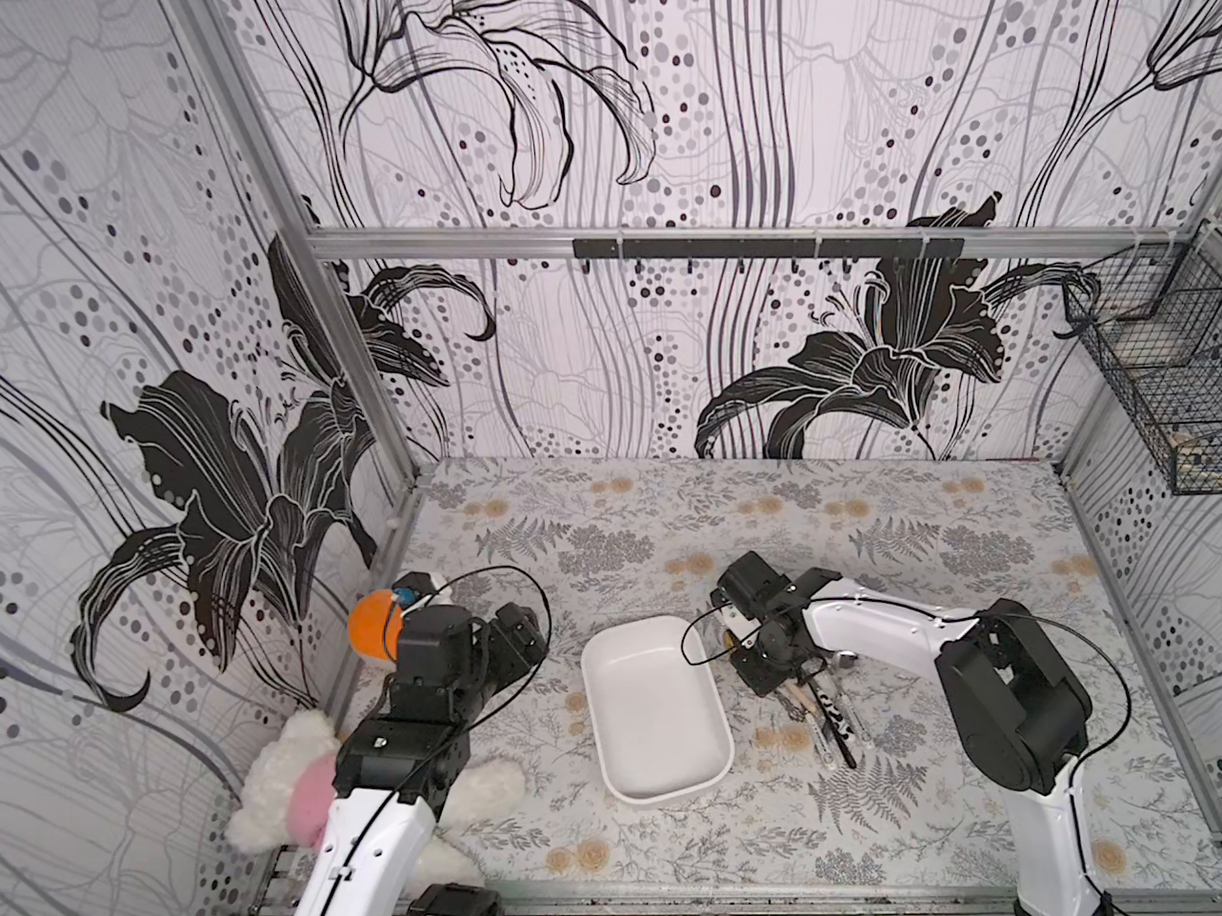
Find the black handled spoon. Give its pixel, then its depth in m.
(849, 755), 0.900 m
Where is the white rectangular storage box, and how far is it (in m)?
(659, 710), 0.940 m
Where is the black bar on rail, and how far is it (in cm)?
(584, 248), 92.3 cm
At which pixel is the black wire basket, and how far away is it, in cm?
(1210, 361), 91.1 cm
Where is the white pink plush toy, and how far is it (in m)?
(294, 779), 0.785 m
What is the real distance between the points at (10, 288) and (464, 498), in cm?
67.9
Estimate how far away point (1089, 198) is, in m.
0.919
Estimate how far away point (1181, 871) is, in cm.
80.8
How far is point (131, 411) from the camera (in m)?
0.672
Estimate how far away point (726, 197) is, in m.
0.913
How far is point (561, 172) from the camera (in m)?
0.886
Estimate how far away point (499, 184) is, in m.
0.897
